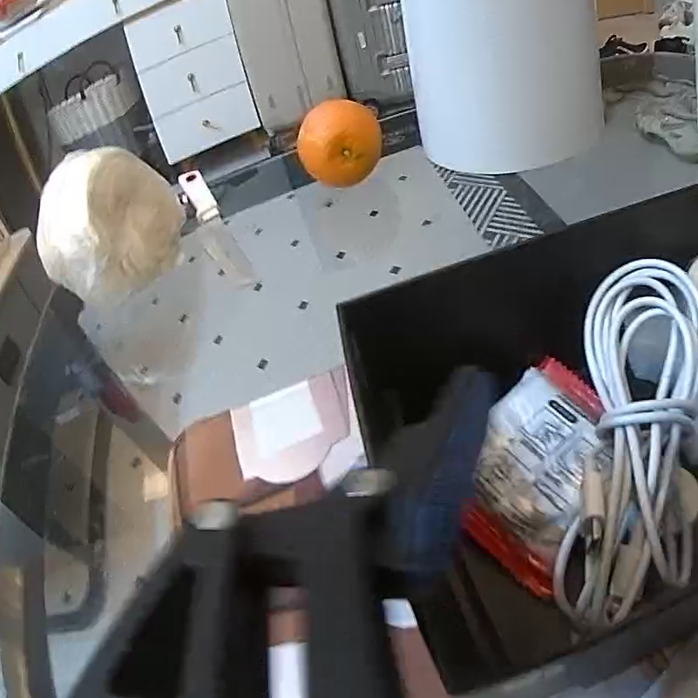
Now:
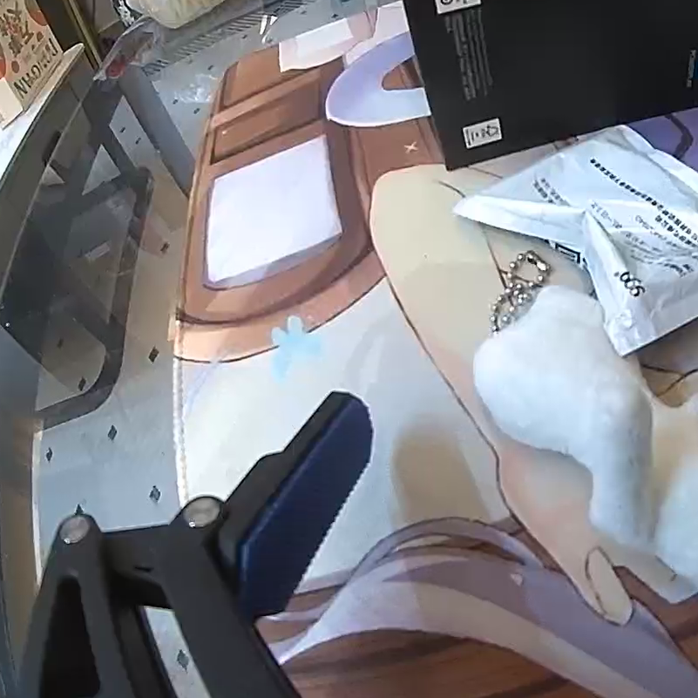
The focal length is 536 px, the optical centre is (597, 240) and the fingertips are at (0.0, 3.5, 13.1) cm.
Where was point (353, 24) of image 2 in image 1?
[319, 399]
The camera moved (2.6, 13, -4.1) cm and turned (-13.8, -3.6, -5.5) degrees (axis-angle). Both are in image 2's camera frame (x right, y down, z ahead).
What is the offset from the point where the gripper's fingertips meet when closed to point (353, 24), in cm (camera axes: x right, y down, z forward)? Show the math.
Same point in image 1: (319, 399)
Lens distortion: too large to triangulate
Depth ≈ 26.6 cm
Right of the camera ≈ -14.0 cm
Down from the camera ≈ -12.3 cm
Offset = (right, down, depth) − fingertips = (-14.0, -12.3, 26.6) − (0.0, 3.5, 13.1) = (-14.0, -15.8, 13.5) cm
Between the fingers? no
